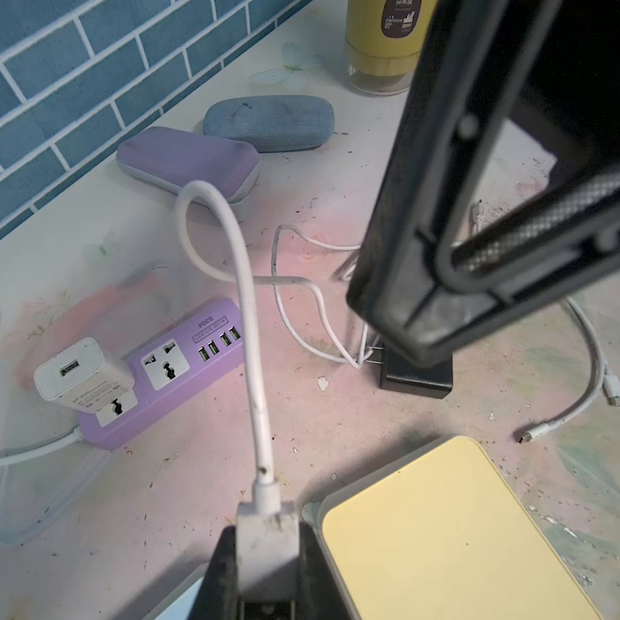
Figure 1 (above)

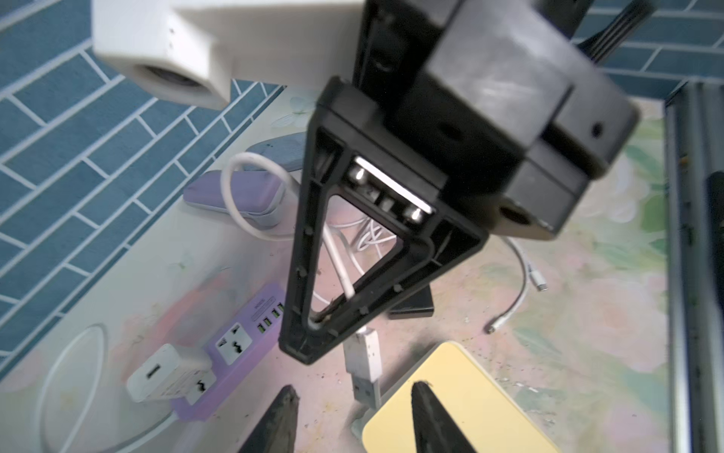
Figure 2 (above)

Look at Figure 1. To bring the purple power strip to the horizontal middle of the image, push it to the right.
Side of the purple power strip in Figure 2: left.
